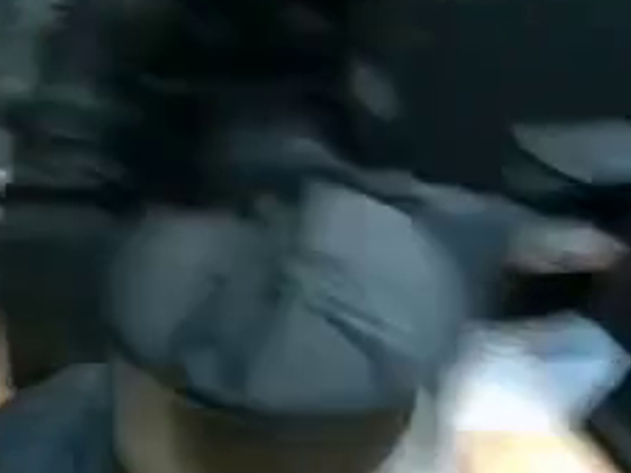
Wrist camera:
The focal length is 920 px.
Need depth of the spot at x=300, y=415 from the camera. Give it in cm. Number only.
12.2
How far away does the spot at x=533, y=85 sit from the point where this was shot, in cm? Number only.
141.9
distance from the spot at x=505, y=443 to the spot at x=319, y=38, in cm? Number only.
49.5
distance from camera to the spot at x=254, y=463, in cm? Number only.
12.7
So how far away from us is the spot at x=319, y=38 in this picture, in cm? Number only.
18.2
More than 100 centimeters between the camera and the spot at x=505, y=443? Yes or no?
No.
